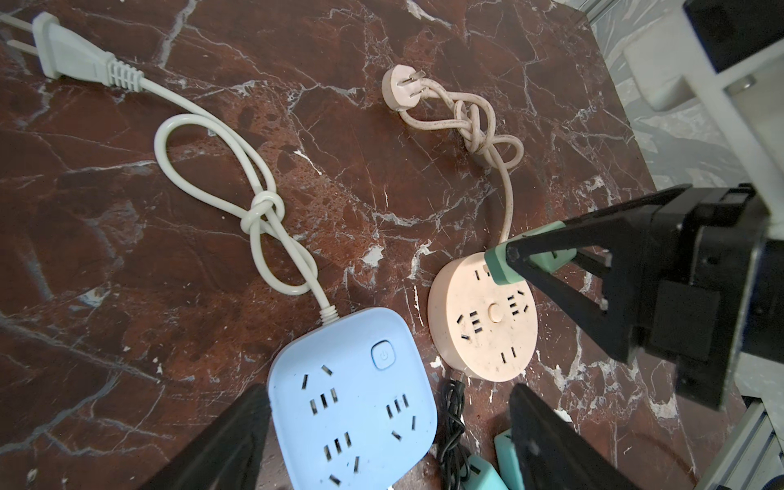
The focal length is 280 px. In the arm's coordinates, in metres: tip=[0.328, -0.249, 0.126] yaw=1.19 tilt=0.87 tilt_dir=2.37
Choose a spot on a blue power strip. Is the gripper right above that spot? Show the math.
Blue power strip: pixel (339, 424)
Going straight down, the gripper lands at: (330, 376)
Error right in the picture: about 0.007 m
Error up in the picture: about -0.024 m
Picture right, in the arm's axes = (cos(yaw), sin(yaw)) = (cos(1.19), sin(1.19)) = (0.372, 0.928)
Picture up, in the arm's axes = (-sin(yaw), cos(yaw)) = (-0.928, 0.372)
Move = error right * picture right + error up * picture up = 0.007 * (0.372, 0.928) + (-0.024) * (-0.928, 0.372) = (0.025, -0.002) m
New position = tip + move = (0.328, -0.249) + (0.025, -0.002) = (0.353, -0.251) m
Distance to move = sqrt(0.025^2 + (-0.002)^2) = 0.025 m
Lined up (within 0.02 m)? 0.025 >= 0.02, so no
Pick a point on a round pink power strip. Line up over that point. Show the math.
Round pink power strip: pixel (483, 323)
Going straight down, the gripper lands at: (330, 376)
Error right in the picture: about 0.125 m
Error up in the picture: about 0.032 m
Picture right, in the arm's axes = (cos(yaw), sin(yaw)) = (cos(1.19), sin(1.19)) = (0.372, 0.928)
Picture up, in the arm's axes = (-sin(yaw), cos(yaw)) = (-0.928, 0.372)
Move = error right * picture right + error up * picture up = 0.125 * (0.372, 0.928) + 0.032 * (-0.928, 0.372) = (0.017, 0.128) m
New position = tip + move = (0.328, -0.249) + (0.017, 0.128) = (0.345, -0.121) m
Distance to move = sqrt(0.017^2 + 0.128^2) = 0.129 m
Lined up before moving (within 0.02 m)? 0.129 >= 0.02, so no
